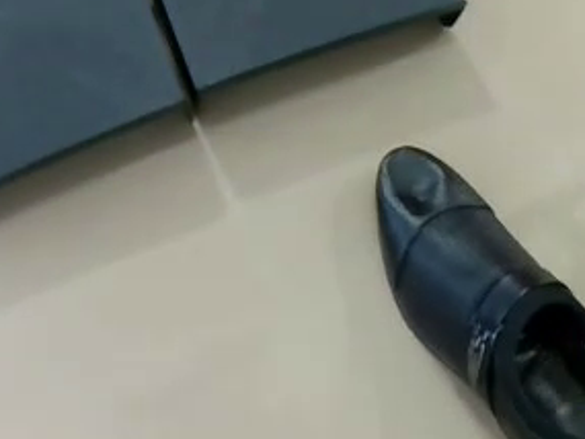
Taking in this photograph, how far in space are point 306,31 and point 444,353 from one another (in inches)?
9.73

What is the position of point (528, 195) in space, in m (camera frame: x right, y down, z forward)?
(0.179, -0.020, 0.549)

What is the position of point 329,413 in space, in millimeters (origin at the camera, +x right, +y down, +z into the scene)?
(24, 131, 494)

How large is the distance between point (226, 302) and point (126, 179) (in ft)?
0.41

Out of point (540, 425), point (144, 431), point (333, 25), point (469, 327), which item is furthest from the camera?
point (333, 25)

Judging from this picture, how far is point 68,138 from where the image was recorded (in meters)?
0.51

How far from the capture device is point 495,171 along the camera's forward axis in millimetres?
557

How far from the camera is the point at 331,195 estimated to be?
0.55 m

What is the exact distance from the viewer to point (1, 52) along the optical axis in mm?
511

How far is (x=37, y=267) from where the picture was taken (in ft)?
1.77

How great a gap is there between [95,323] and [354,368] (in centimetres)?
18.8

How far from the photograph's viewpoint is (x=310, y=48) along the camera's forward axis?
0.53m

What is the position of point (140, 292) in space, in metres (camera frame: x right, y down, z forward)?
(-0.110, 0.051, 0.529)

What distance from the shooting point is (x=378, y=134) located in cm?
57.0

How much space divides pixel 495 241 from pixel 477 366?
86 millimetres

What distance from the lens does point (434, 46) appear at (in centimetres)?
60.0

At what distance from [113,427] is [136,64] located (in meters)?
0.25

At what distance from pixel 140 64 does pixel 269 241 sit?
0.16 meters

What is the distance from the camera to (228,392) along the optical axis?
0.50 metres

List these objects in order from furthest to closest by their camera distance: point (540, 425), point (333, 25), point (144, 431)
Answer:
point (333, 25) > point (144, 431) > point (540, 425)

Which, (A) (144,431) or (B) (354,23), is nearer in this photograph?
(A) (144,431)

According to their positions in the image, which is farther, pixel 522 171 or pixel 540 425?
pixel 522 171
